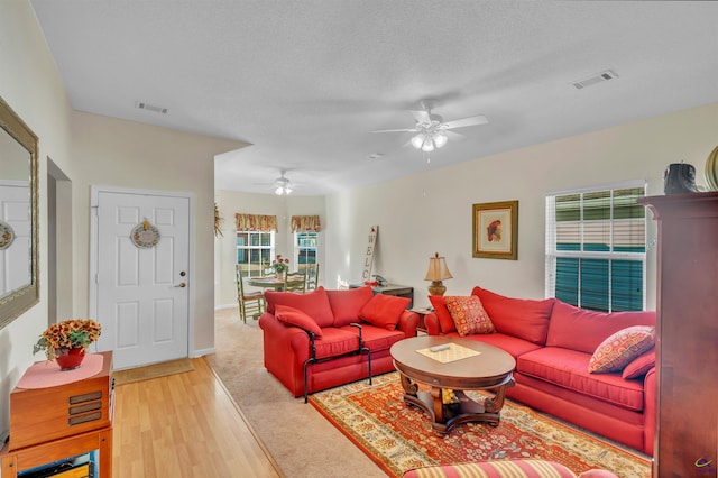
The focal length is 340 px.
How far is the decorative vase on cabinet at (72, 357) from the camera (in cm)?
186.4
